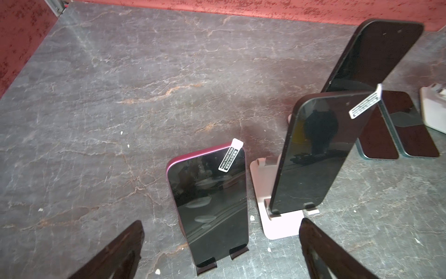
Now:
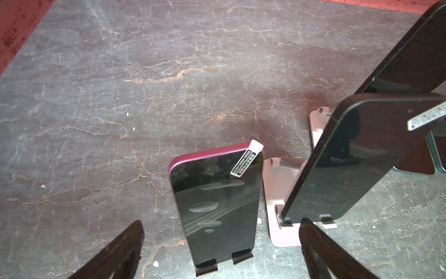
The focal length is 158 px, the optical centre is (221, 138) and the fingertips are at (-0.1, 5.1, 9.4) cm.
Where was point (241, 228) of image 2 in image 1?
[235, 226]
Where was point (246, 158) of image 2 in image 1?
[230, 155]
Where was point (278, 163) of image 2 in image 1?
[263, 163]
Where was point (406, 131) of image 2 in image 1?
[350, 120]
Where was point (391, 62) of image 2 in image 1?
[341, 68]
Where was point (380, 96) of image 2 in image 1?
[324, 94]
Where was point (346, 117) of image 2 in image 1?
[301, 113]
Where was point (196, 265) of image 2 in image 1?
[197, 265]
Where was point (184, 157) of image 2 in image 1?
[178, 158]
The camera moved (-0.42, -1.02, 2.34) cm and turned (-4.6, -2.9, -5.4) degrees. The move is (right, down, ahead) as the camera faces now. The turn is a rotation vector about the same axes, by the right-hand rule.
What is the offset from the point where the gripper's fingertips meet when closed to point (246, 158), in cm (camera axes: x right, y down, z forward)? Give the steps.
Same point in image 1: (230, 155)
Lens distortion: small
Without the rotation = (230, 155) rotated by (4.6, 2.9, 5.4) degrees = (237, 143)
Disparity in y = 143 − 158 = -15 px
Pixels from centre = 143 − 138 = 5 px
Depth = (focal length × move down − pixels from centre × move ahead) ÷ disparity = (158 × (-1.02) − 5 × 2.34) ÷ (-15) = (-161.16 − 11.7) ÷ (-15) = -172.86 ÷ (-15) = 11.5 cm
Right of the camera = (x − centre x) × depth ÷ focal length = (246 − 221) × 11.5 ÷ 158 = 1.8 cm
Down from the camera = (y − centre y) × depth ÷ focal length = (158 − 138) × 11.5 ÷ 158 = 1.5 cm
Offset = (right, down, depth) − fingertips = (1.8, 1.5, 11.5) − (-0.1, 5.1, 9.4) = (1.9, -3.6, 2.1) cm
Is that point where the fingertips would close? no
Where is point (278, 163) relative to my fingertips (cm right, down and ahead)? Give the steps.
Same point in image 1: (263, 163)
Lens distortion: small
Without the rotation = (263, 163) rotated by (4.6, 2.9, 5.4) degrees = (269, 155)
Disparity in x = 269 − 278 = -9 px, too small to triangulate
Depth by eye ≈ 22.7 cm
Right of the camera ≈ 8.2 cm
Down from the camera ≈ 3.4 cm
Offset = (right, down, depth) − fingertips = (8.2, 3.4, 22.7) − (-0.1, 5.1, 9.4) = (8.3, -1.7, 13.3) cm
Is that point where the fingertips would close? no
